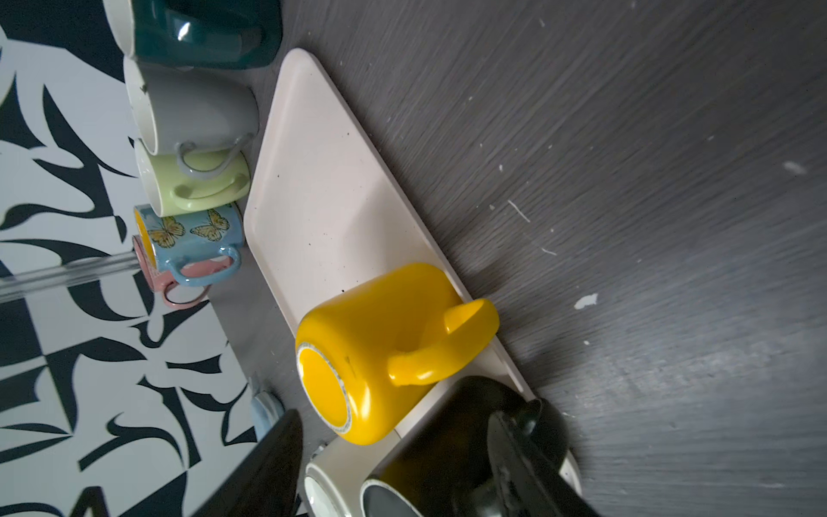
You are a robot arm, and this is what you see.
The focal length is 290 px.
what length is the yellow ceramic mug at (392, 336)
A) 5.1 cm
B) 11.1 cm
-> B
Which is farther out, the blue butterfly mug at (191, 238) or the yellow ceramic mug at (392, 336)?
A) the yellow ceramic mug
B) the blue butterfly mug
-> B
Not the length, the width: how wide is the yellow ceramic mug at (392, 336)?
A) 6.9 cm
B) 13.5 cm
-> A
